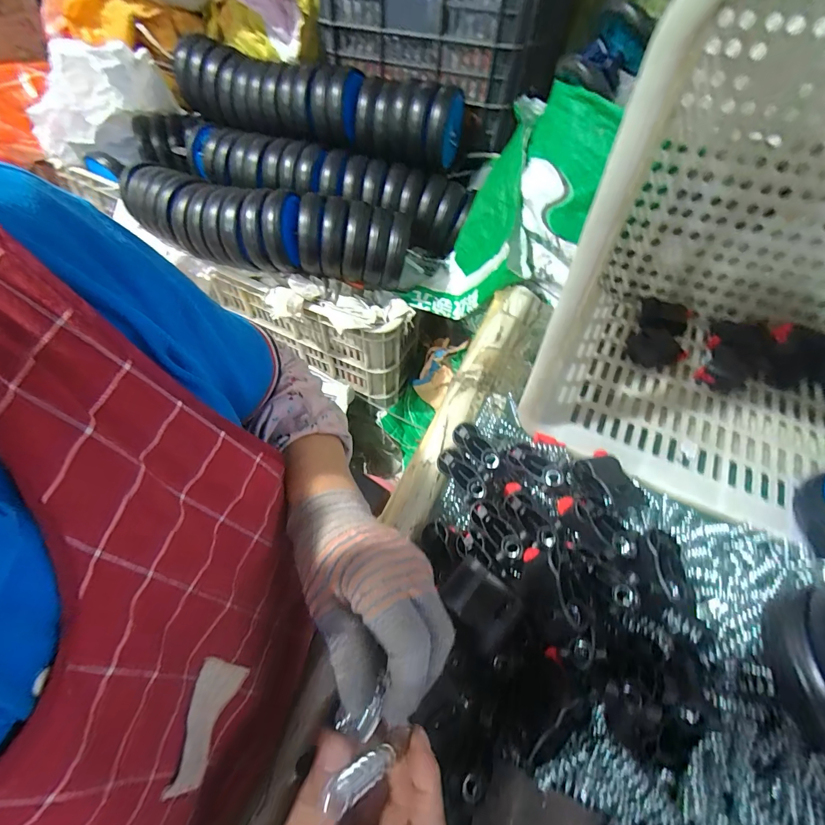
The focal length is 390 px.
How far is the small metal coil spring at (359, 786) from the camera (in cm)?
19.8
